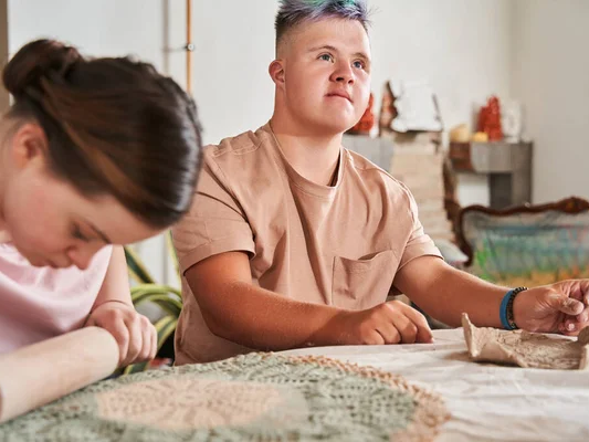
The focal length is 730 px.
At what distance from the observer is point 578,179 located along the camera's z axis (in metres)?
4.97

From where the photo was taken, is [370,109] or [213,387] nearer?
[213,387]

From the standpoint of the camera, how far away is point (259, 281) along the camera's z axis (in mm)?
1423

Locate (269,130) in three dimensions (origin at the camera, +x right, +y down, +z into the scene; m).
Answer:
(-0.05, -0.19, 1.52)

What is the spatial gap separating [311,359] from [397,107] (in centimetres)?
399

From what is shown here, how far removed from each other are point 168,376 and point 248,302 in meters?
0.38

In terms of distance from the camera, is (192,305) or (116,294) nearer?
(116,294)

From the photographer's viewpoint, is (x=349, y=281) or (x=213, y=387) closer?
(x=213, y=387)

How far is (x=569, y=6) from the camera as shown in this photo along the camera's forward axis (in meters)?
4.96

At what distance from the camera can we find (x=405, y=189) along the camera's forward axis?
5.21 ft

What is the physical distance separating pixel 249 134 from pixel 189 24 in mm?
2253

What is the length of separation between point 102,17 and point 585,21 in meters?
3.23

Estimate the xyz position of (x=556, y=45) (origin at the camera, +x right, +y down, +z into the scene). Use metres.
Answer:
(1.83, -1.23, 5.08)

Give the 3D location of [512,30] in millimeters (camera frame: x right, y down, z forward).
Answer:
(1632, -1429, 5442)

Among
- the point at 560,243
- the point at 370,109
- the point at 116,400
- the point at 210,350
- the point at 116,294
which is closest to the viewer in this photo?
the point at 116,400

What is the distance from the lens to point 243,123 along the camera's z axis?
3.95m

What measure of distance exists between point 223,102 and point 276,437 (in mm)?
3342

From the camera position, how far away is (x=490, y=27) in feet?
17.5

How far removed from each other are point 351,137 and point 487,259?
1.72 m

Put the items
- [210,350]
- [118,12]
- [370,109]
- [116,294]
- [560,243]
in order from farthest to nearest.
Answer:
[370,109] → [118,12] → [560,243] → [210,350] → [116,294]

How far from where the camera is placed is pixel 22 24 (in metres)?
3.05

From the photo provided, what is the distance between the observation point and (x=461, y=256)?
3.09 metres

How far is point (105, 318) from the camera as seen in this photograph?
3.14ft
